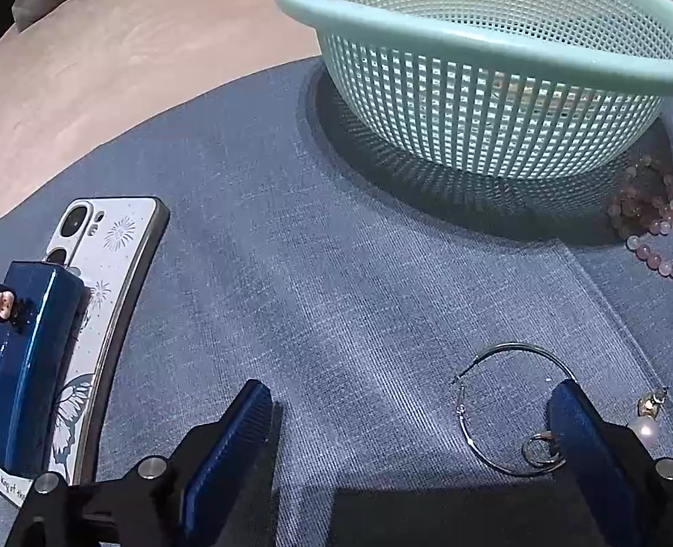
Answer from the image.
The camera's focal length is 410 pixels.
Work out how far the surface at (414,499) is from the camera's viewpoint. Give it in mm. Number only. 109
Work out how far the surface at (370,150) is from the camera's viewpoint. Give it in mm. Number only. 184
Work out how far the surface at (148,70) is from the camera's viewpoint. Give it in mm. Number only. 282
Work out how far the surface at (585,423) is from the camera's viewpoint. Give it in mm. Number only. 81
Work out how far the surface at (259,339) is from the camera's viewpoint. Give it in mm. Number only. 146
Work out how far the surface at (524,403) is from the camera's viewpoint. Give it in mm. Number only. 118
